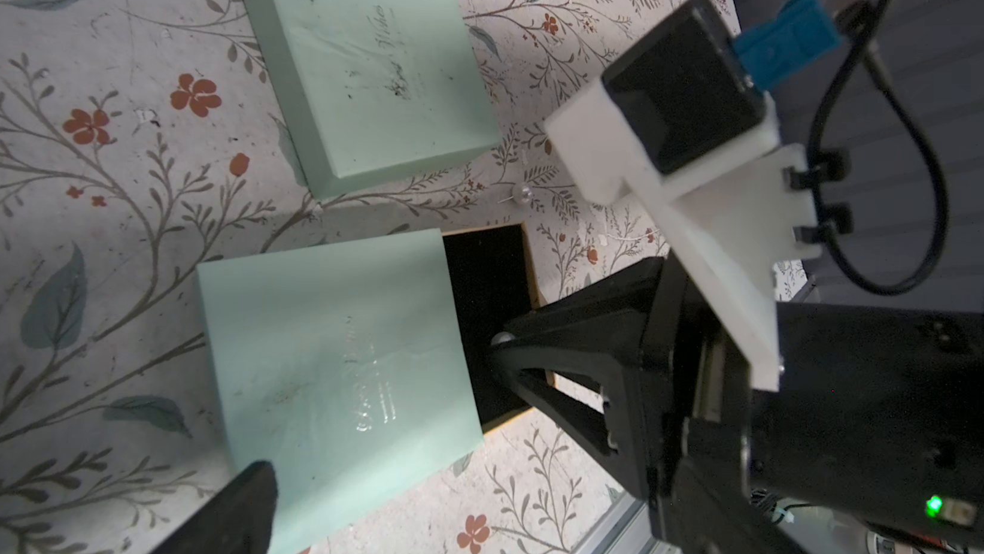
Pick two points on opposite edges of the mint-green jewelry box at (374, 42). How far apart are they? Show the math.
Physical size ≈ 9.5 cm
Edge pixels: (270, 75), (461, 16)
Apparent size = √((461 − 270)² + (75 − 16)²) = 200 px
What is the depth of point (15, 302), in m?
0.13
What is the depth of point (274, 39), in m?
0.16
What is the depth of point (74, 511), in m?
0.13
